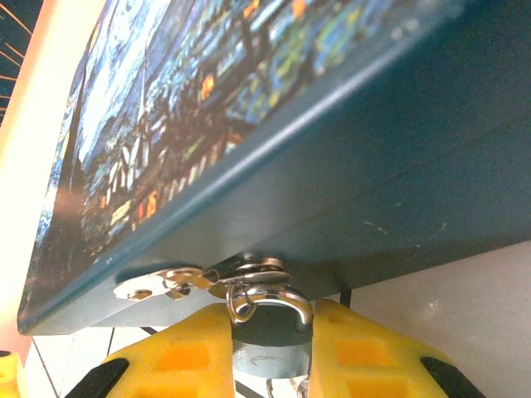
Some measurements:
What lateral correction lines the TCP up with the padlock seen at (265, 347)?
Best guess: 0.2 cm left.
